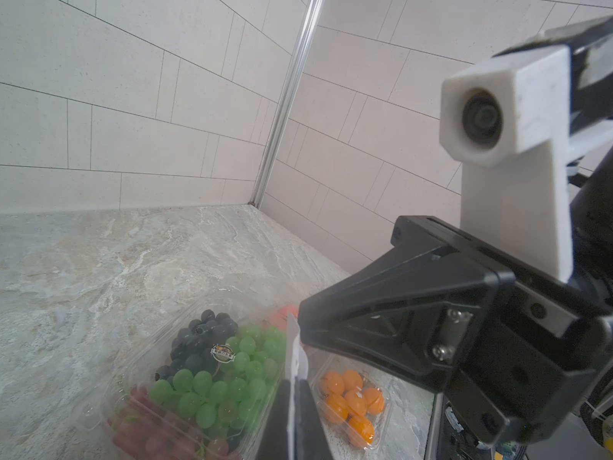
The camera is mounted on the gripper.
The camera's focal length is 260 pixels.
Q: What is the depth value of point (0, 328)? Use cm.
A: I'd estimate 25.6 cm.
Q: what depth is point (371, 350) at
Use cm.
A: Maybe 12.8 cm.
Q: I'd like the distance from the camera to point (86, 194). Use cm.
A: It's about 51.9 cm away.
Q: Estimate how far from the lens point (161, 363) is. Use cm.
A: I'd say 29.5 cm.
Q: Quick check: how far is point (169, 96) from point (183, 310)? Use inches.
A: Roughly 17.8 in.
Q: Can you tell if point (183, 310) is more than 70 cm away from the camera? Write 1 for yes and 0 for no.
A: 0
